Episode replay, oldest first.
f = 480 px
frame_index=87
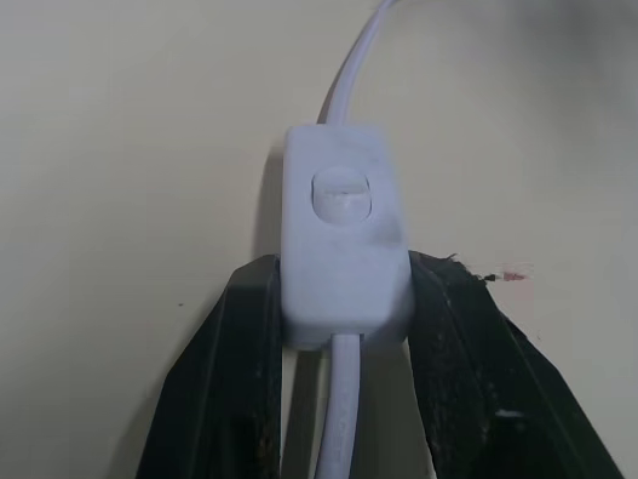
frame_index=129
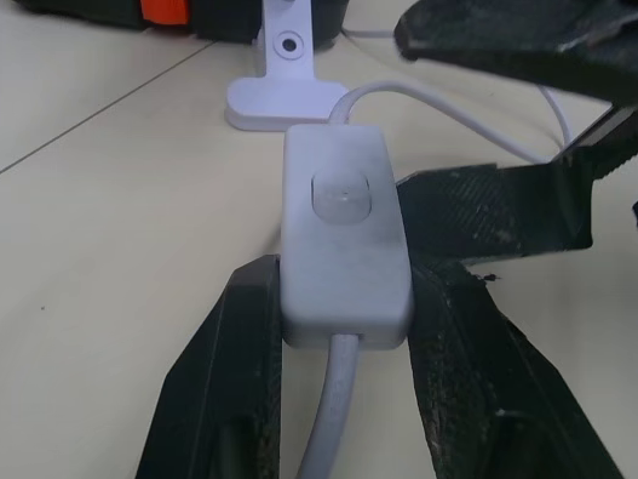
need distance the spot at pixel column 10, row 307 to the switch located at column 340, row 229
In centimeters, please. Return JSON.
{"estimate_cm": 14.4}

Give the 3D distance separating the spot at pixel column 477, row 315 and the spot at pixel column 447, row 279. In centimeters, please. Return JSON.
{"estimate_cm": 0.9}

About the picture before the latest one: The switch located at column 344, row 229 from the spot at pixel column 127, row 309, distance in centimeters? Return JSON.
{"estimate_cm": 4.7}

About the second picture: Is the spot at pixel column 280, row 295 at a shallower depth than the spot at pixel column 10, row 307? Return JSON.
{"estimate": true}

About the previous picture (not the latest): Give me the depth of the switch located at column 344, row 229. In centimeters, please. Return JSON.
{"estimate_cm": 9.2}

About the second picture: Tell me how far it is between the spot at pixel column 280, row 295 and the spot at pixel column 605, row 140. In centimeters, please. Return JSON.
{"estimate_cm": 11.3}

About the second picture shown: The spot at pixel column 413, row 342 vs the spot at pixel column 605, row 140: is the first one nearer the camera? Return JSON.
{"estimate": true}

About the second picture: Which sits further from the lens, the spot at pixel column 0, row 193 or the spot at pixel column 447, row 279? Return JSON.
{"estimate": "spot at pixel column 0, row 193"}

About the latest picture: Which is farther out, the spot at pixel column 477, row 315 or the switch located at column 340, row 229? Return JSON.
{"estimate": "switch located at column 340, row 229"}

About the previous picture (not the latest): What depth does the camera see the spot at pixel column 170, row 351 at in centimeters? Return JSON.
{"estimate_cm": 9.6}

